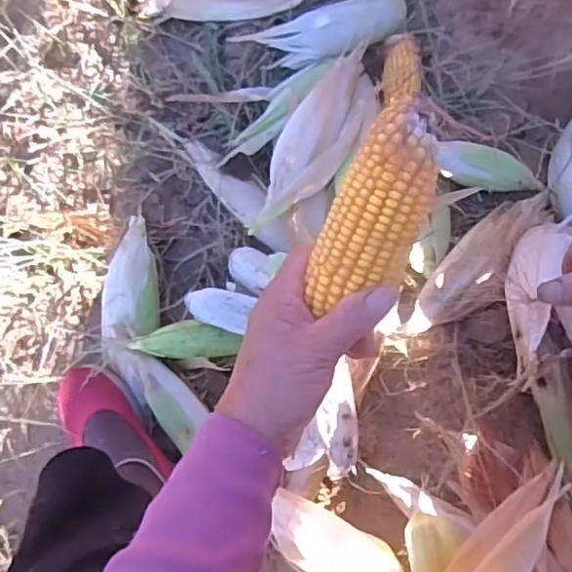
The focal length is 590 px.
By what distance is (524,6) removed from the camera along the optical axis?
0.821 metres

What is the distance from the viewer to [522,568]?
585mm

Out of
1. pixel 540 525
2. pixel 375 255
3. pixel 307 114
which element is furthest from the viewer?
pixel 307 114

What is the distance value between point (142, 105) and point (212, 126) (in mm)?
97

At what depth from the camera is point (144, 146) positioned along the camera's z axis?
0.814m

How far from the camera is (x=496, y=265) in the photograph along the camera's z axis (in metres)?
0.708

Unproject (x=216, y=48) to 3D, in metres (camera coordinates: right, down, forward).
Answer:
(-0.095, -0.332, 0.844)

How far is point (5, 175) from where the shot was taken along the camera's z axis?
861 mm

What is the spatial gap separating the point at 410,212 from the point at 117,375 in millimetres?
579

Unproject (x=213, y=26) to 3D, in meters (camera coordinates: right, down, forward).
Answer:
(-0.101, -0.370, 0.866)

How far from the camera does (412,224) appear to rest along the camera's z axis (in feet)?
1.028

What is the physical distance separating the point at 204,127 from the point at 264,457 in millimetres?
631

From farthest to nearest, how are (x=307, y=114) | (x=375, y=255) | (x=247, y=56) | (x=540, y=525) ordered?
(x=247, y=56) > (x=307, y=114) > (x=540, y=525) > (x=375, y=255)

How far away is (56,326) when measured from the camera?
83.5 cm

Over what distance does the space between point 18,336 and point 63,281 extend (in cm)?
10.4

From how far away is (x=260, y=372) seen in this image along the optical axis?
32.1 centimetres

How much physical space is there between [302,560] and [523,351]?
14.42 inches

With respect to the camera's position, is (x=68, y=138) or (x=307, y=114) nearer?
(x=307, y=114)

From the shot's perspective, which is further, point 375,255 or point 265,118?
point 265,118

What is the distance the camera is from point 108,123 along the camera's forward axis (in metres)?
0.837

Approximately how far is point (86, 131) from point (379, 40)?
0.432m

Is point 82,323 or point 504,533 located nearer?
point 504,533

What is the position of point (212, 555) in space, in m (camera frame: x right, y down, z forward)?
(-0.036, 0.136, 0.294)
